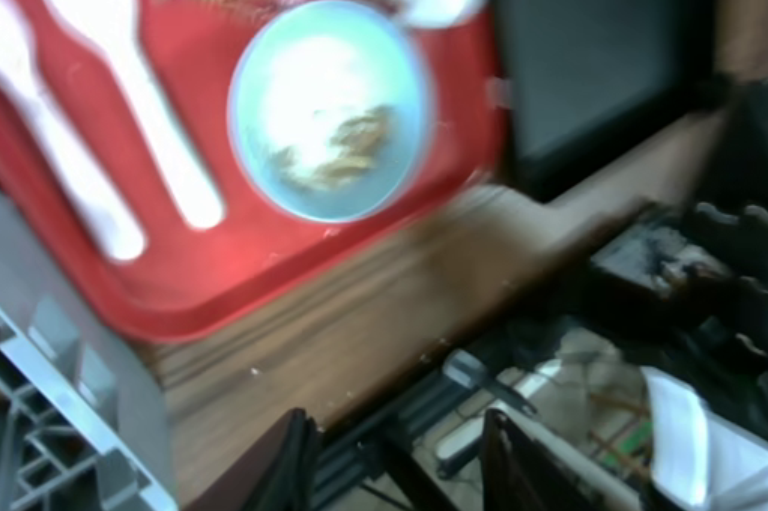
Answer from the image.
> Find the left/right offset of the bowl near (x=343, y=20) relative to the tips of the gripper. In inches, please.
Probably 1.2 inches left.
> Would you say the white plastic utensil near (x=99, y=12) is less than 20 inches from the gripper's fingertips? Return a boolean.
True
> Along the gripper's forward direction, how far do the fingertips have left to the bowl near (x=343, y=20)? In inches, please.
About 9.1 inches.
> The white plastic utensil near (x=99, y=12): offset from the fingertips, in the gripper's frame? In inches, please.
The gripper should go 5.7 inches left, 3.0 inches up and 7.6 inches forward.
